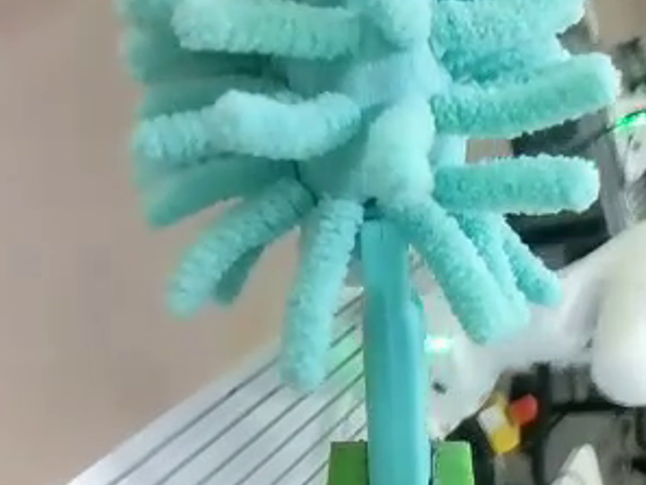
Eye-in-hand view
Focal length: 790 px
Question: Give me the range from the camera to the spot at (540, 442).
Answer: about 1.14 metres

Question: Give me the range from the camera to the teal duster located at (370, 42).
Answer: about 0.10 metres

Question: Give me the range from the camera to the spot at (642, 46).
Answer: about 2.19 metres

